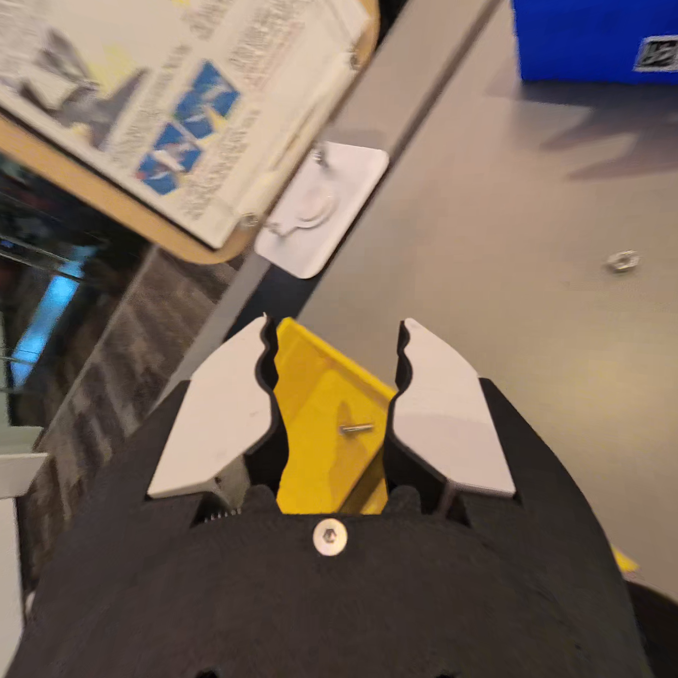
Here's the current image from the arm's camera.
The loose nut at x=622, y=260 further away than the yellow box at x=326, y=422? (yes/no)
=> no
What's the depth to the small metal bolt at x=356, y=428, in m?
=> Looks like 0.315 m.
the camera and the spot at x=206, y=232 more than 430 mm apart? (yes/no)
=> no
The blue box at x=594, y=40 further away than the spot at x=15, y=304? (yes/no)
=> no
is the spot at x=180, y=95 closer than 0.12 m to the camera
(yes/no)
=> no
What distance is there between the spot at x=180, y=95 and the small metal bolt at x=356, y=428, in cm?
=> Roughly 35.9 cm in a straight line.
